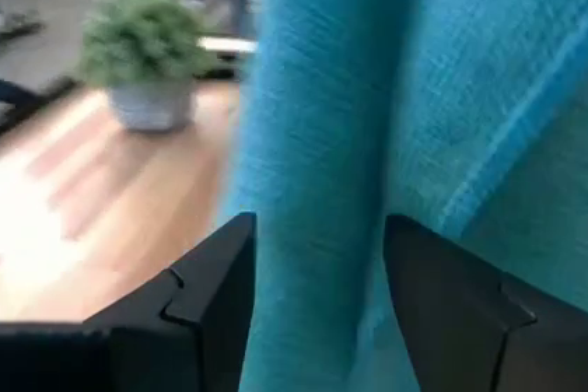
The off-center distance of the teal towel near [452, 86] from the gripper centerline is 2.5 cm to the right.
